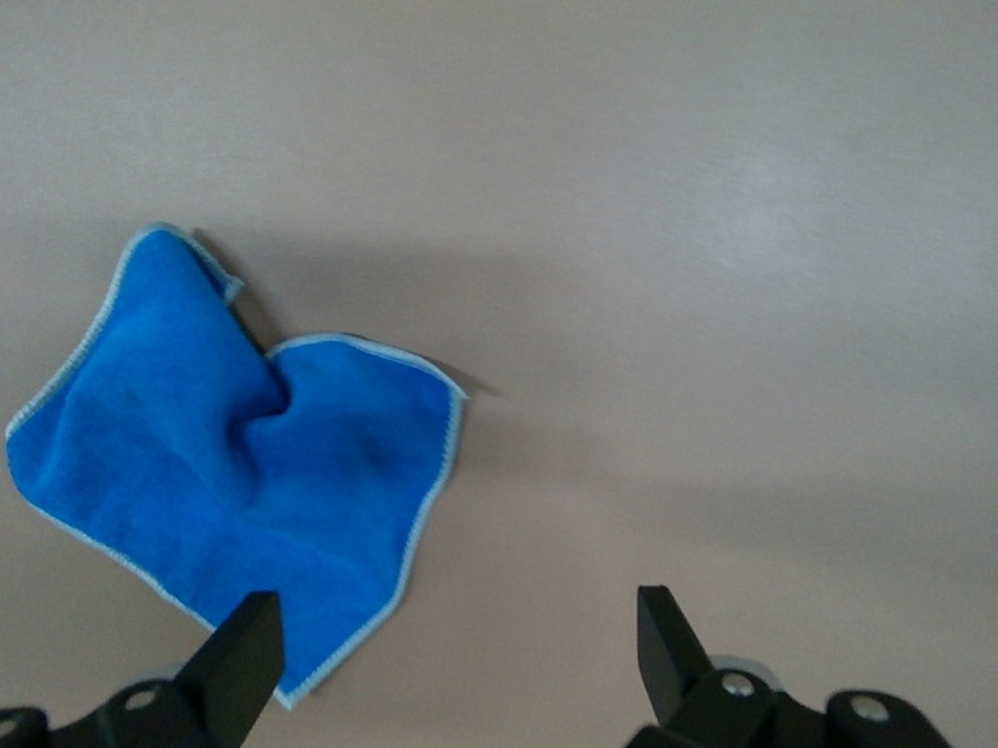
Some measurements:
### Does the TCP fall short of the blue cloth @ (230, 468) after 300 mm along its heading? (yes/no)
No.

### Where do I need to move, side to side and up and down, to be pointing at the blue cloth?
Left: 115 mm, up: 3 mm.

